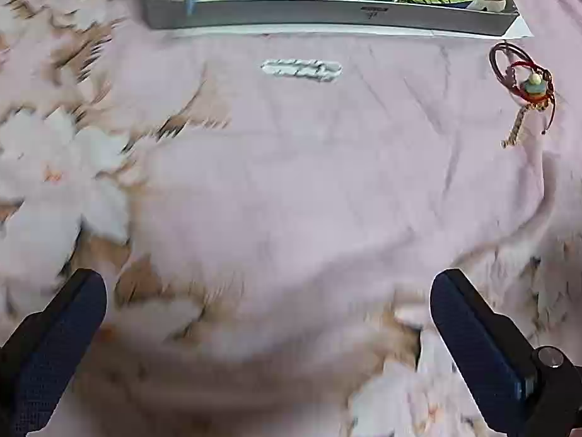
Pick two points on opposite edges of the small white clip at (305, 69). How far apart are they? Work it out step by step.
Physical size: about 5.9 cm
Edges: (260, 64), (341, 73)
Apparent size = sqrt((341 - 260)^2 + (73 - 64)^2) = 81 px
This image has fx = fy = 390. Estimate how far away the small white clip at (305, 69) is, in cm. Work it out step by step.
Depth = focal length * physical size / apparent size = 390 * 5.9 / 81 = 28.4 cm
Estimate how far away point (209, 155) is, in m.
0.232
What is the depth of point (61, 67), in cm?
25.4
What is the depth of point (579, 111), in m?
0.280
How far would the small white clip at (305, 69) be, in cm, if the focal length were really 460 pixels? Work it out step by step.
Depth = focal length * physical size / apparent size = 460 * 5.9 / 81 = 33.5 cm
